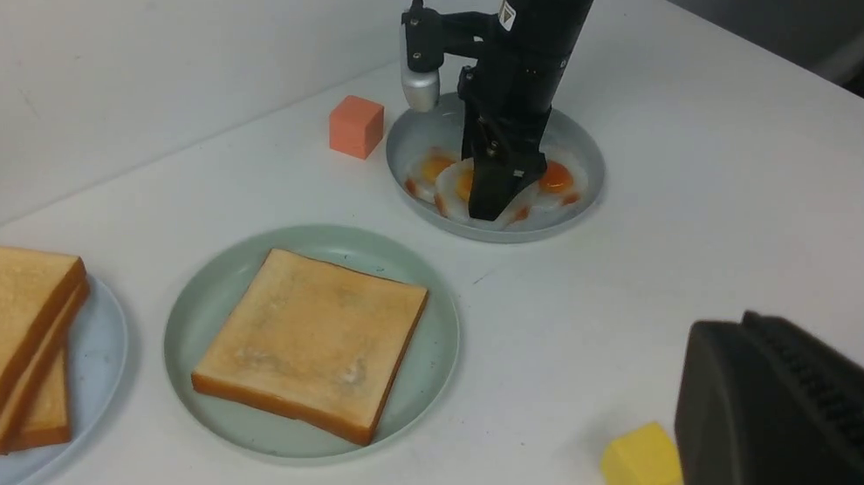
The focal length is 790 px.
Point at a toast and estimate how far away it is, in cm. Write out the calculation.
Position in the image: (306, 351)
Endpoints: (230, 313), (398, 368)
Span in the image = sqrt((398 - 230)^2 + (368 - 313)^2) = 177 px
Physical span ≈ 11.6 cm
Depth = focal length * physical span / span in the image = 790 * 11.6 / 177 = 51.8 cm
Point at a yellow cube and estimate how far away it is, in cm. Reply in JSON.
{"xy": [651, 445], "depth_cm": 45.3}
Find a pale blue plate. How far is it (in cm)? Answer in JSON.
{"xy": [100, 336], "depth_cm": 51.2}
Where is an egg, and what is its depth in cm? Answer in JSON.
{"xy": [438, 160], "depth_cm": 67.1}
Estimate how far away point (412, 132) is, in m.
0.695
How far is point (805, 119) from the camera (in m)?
0.781
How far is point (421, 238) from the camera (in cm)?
61.1
